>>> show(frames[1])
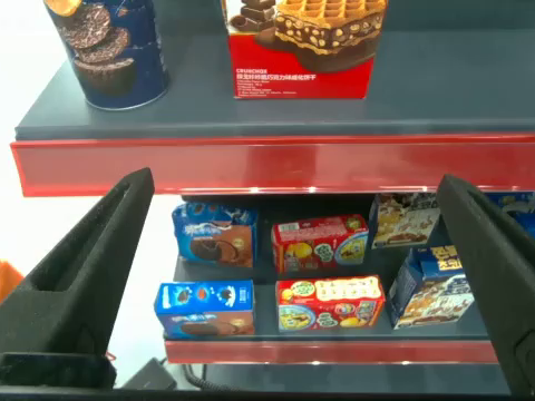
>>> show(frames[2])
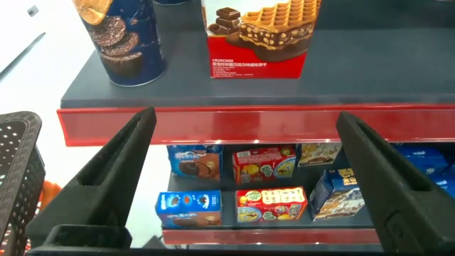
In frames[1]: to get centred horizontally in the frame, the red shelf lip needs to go left.
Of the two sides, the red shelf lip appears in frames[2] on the right.
